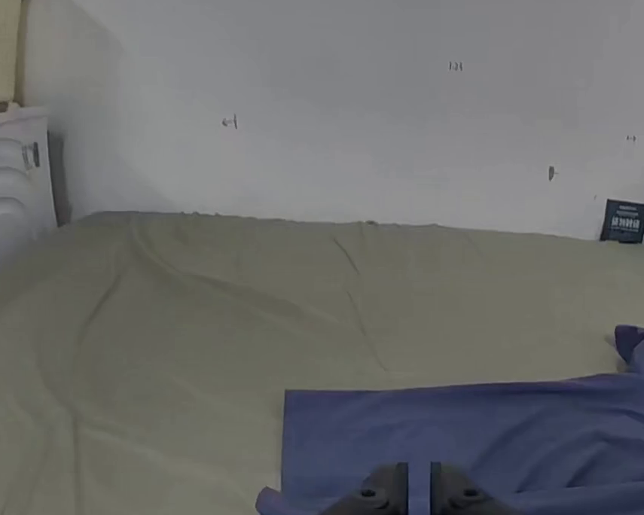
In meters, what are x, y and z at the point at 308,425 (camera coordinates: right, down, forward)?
(-0.019, 0.177, 0.435)

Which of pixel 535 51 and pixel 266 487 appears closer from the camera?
pixel 266 487

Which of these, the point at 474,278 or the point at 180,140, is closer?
the point at 474,278

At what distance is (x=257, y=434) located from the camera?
425 mm

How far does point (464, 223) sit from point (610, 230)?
525 mm

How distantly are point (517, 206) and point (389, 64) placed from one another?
1.919ft

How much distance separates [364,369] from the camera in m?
0.527

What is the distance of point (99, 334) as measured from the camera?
1.963 ft

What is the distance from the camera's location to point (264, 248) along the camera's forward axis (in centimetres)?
95.4

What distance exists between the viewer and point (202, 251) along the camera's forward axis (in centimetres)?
92.7

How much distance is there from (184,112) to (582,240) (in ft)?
4.187

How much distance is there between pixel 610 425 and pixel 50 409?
0.662 metres

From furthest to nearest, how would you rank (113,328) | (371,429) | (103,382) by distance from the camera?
1. (113,328)
2. (103,382)
3. (371,429)

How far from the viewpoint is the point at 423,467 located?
1.206ft

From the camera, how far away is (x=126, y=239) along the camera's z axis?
0.990m

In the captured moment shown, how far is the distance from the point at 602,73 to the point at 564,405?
1129 mm

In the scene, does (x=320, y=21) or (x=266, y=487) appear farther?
(x=320, y=21)

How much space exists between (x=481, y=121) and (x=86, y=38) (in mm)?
1311

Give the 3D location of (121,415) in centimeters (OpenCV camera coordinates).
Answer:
(-23.7, 17.4, 44.3)

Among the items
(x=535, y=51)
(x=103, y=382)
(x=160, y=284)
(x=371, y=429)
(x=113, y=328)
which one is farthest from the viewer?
(x=535, y=51)

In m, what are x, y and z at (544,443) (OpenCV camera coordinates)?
(0.225, 0.196, 0.374)

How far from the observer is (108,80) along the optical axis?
4.080 ft

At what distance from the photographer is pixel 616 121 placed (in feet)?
3.573
